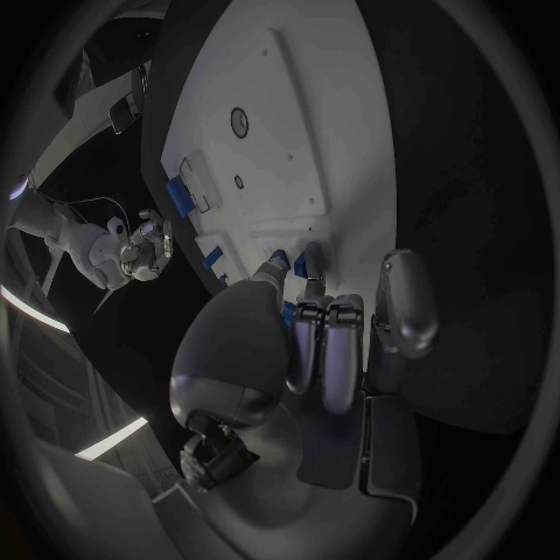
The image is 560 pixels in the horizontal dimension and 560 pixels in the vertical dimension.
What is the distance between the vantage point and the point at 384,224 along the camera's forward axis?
0.095 metres

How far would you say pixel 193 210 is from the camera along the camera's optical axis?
28.3 cm

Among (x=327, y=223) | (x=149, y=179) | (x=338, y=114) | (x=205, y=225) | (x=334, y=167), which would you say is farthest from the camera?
(x=149, y=179)

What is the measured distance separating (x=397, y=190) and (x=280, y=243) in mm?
115

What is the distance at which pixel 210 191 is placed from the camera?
0.612ft

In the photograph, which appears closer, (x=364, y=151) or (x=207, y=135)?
(x=364, y=151)

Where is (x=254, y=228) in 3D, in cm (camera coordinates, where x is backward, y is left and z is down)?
(-19.2, 3.5, -5.3)

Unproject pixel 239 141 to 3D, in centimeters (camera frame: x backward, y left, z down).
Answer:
(-11.5, 3.7, -9.8)

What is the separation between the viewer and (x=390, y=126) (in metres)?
0.058

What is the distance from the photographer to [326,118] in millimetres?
77

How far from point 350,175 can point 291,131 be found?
46 millimetres

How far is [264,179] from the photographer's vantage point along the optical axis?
12.6cm

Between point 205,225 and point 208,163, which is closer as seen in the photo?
point 208,163

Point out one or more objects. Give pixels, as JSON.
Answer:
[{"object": "small blue peg", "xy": [289, 313]}]

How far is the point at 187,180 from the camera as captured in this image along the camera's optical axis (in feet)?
0.621

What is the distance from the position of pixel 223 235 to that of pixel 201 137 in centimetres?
12.5

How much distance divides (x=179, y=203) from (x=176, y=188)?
2.2 cm

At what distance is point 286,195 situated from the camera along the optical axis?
0.402 feet
